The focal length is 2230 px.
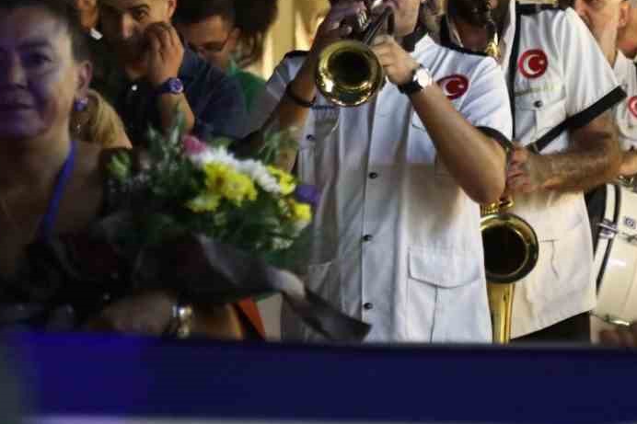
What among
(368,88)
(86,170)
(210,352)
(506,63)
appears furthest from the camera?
(506,63)

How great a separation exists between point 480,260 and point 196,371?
213 centimetres

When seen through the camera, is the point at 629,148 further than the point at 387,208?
Yes

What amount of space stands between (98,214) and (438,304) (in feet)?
4.43

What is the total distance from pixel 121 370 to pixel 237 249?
0.59 metres

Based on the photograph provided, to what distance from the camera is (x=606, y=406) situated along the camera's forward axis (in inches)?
123

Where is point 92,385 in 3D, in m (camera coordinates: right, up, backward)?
(-0.31, -0.24, -3.15)

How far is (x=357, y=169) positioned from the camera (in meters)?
5.19

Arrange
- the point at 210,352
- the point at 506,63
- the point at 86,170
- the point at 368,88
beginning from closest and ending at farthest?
1. the point at 210,352
2. the point at 86,170
3. the point at 368,88
4. the point at 506,63

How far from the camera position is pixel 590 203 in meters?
6.39

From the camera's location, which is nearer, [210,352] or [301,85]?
[210,352]

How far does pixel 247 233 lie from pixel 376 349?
2.22ft

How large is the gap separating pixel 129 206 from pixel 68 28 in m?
0.46

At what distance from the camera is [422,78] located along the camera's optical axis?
4.96m

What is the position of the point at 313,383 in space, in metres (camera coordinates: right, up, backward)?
(-0.01, -0.24, -3.13)

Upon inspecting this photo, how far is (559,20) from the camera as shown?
607 cm

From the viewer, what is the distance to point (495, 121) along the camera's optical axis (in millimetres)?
5286

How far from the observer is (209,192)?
3704mm

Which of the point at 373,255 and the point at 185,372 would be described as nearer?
the point at 185,372

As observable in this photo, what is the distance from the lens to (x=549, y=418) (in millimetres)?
3135

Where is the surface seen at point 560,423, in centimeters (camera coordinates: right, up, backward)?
(34, -30, -313)

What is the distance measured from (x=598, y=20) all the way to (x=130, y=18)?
180cm

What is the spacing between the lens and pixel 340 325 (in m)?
3.98
